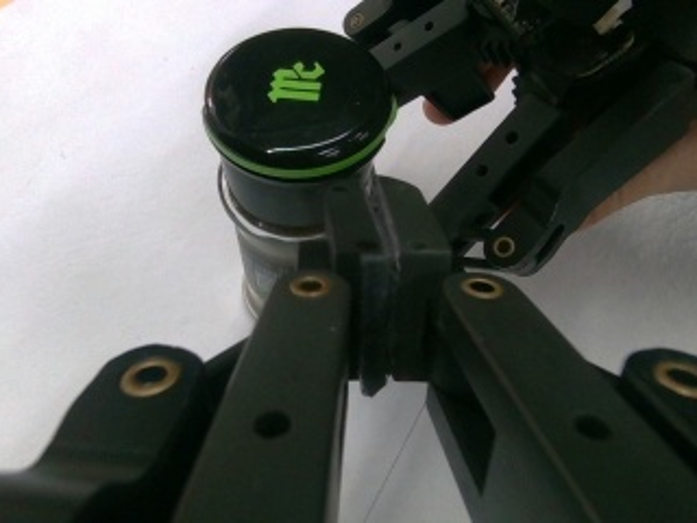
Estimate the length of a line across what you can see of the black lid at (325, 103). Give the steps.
Physical size ≈ 3.9 cm
Edge pixels: (205, 103), (393, 103)
Size in the image = 393 − 205 = 188 px
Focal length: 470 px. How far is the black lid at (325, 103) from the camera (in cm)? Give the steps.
Depth = focal length × physical size ÷ size in the image = 470 × 3.9 ÷ 188 = 9.8 cm
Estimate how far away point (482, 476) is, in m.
0.07
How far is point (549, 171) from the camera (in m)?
0.10
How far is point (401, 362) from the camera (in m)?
0.09
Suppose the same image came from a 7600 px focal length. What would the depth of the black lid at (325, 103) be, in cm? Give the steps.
Depth = focal length × physical size ÷ size in the image = 7600 × 3.9 ÷ 188 = 157.7 cm
